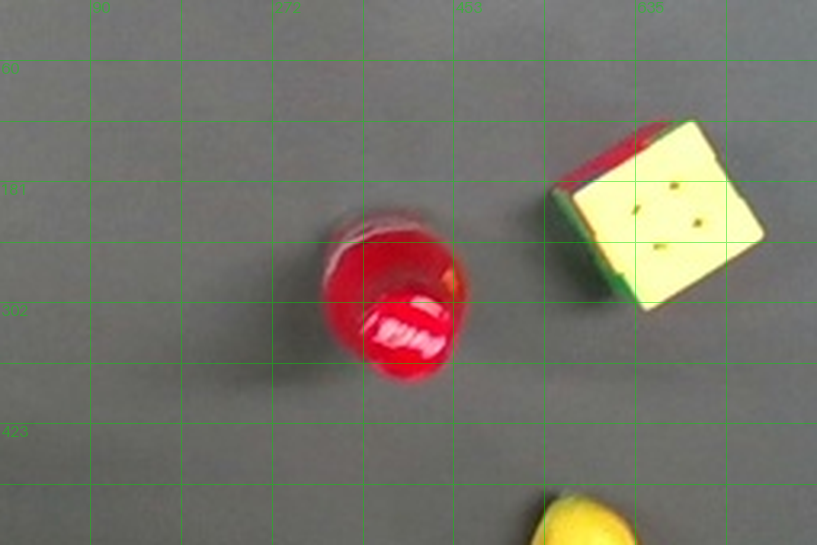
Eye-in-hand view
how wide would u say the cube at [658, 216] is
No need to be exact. ~64 mm
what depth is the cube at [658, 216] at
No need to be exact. ~498 mm
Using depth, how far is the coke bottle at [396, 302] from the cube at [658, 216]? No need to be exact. ~170 mm
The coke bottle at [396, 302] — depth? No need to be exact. ~378 mm
